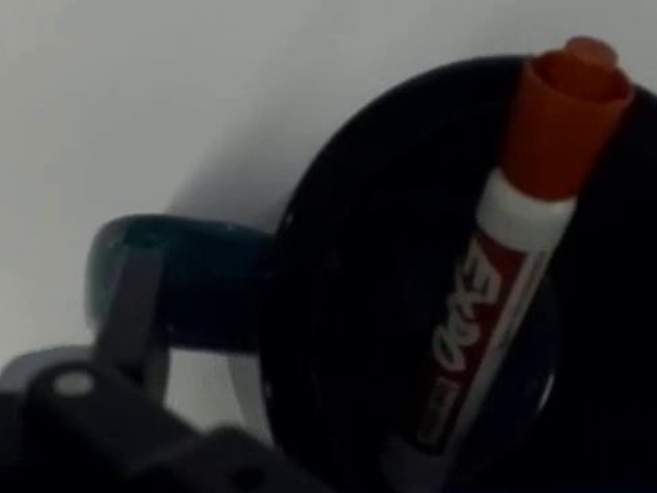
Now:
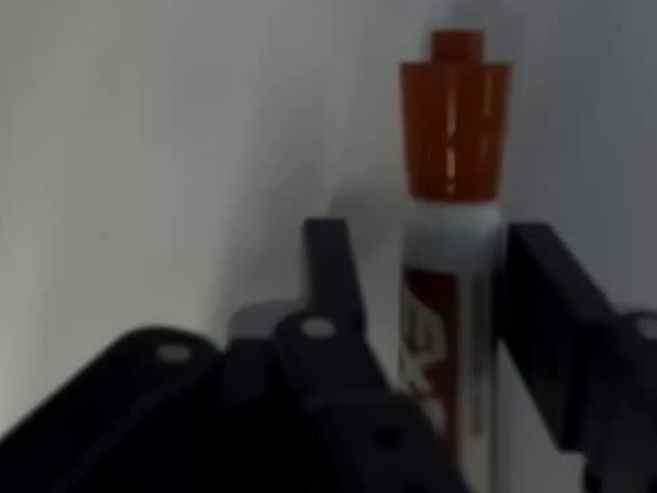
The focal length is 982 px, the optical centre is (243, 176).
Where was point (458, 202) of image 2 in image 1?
moved
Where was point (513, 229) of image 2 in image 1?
on the gripper
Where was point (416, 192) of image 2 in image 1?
moved
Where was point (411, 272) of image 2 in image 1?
moved
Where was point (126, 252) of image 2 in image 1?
out of view
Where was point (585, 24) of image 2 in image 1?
out of view
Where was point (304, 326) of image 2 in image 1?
on the gripper
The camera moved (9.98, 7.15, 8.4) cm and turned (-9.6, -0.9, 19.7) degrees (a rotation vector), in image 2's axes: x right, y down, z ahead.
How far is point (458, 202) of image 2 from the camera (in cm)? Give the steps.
In image 1: it moved, so can't triangulate
Estimated depth ~ 16.1 cm
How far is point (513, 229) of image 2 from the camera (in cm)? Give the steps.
In image 1: it moves with the camera, so can't triangulate
Estimated depth ~ 16.3 cm
